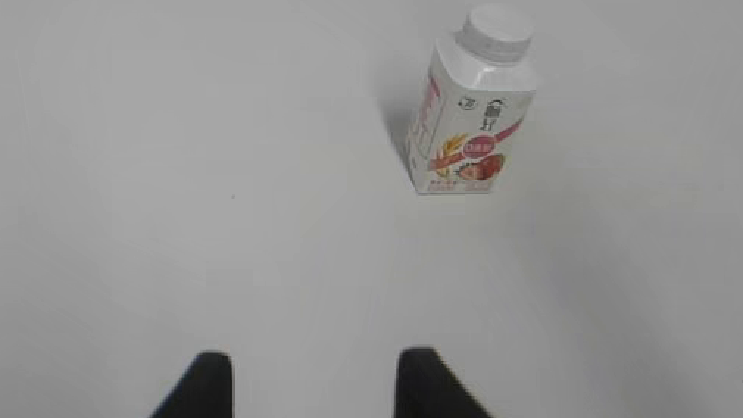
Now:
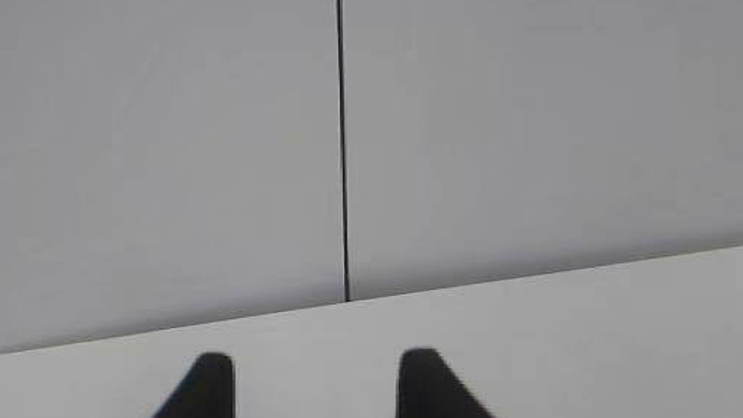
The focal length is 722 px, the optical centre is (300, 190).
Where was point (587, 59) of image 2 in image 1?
out of view
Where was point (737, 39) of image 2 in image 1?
out of view
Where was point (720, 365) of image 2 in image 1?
out of view
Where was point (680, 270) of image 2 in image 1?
out of view
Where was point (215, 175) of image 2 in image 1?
out of view
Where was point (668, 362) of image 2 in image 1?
out of view
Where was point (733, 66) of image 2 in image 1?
out of view
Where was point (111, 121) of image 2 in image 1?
out of view
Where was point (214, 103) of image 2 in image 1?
out of view
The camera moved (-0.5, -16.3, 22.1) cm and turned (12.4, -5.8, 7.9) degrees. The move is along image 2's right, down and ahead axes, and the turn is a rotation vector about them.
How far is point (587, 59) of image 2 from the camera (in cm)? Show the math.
Same point in image 1: out of view, so can't triangulate
Depth: about 43.6 cm
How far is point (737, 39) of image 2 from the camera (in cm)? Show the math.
Same point in image 1: out of view, so can't triangulate
Depth: about 43.9 cm
